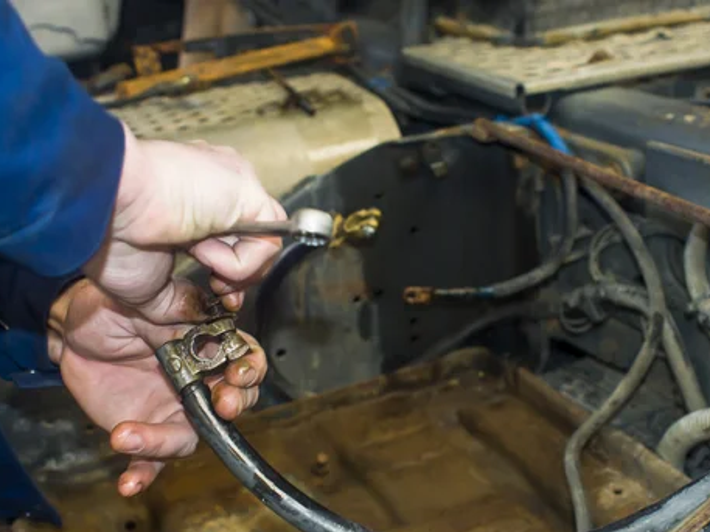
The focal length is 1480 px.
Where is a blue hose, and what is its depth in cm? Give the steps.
Pixel: (541, 129)
Opposite edges: (496, 117), (572, 151)
Apparent size = √((572 − 496)² + (151 − 117)²) = 83 px
Real size ≈ 9.4 cm
Distance = focal length × real size ÷ apparent size = 1480 × 9.4 ÷ 83 = 167.6 cm
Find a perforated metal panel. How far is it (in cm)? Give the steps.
Pixel: (272, 123)
Opposite edges: (114, 111), (396, 129)
Apparent size = √((396 − 114)² + (129 − 111)²) = 283 px
Real size ≈ 33.5 cm
Distance = focal length × real size ÷ apparent size = 1480 × 33.5 ÷ 283 = 175.2 cm
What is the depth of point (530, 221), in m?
1.76
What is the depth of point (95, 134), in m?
1.08
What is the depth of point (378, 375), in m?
1.78
